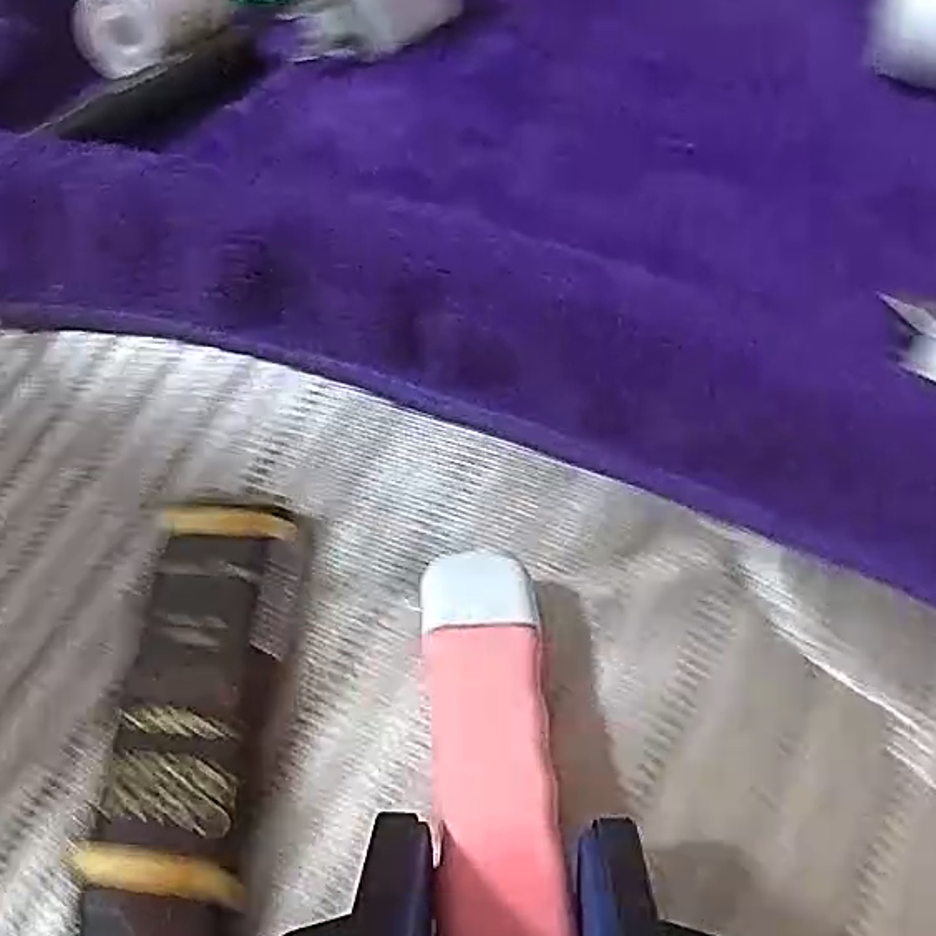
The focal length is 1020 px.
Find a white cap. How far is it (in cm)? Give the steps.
Location: (470, 586)
Endpoints: (422, 593), (531, 588)
Apparent size = sqrt((531 - 422)^2 + (593 - 588)^2) = 109 px
Real size ≈ 1.5 cm
Distance = focal length * real size / apparent size = 1020 * 1.5 / 109 = 14.0 cm
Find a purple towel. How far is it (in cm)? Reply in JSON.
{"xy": [618, 219], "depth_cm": 19.6}
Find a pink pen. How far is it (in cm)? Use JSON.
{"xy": [507, 923], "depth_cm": 11.0}
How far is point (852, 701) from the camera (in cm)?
14.4
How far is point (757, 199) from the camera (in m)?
0.199
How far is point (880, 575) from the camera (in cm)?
15.1
